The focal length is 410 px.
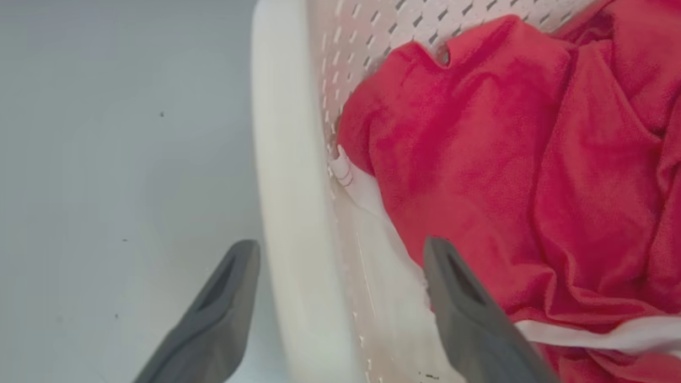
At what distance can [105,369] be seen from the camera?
0.204 metres

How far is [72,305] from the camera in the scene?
0.205 metres

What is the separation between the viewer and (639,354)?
0.484 feet

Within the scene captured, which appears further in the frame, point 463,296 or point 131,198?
point 131,198

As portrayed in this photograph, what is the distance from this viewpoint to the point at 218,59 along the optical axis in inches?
8.50

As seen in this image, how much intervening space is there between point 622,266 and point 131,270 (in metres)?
0.227

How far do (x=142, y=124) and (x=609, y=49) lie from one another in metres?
0.226

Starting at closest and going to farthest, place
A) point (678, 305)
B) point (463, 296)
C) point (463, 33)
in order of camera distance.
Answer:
point (463, 296) → point (678, 305) → point (463, 33)

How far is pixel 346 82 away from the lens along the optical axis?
7.41 inches

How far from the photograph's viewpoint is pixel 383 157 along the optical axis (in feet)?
0.670

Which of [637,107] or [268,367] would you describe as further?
[268,367]

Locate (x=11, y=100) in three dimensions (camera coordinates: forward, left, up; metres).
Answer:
(0.208, 0.168, 0.047)

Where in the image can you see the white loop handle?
(287, 152)

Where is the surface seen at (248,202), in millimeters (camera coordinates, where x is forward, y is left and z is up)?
(213, 48, -6)

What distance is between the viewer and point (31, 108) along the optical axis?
0.209 m

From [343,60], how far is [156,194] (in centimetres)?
11.8

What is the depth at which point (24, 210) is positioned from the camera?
0.206m

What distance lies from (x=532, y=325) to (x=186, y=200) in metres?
0.175
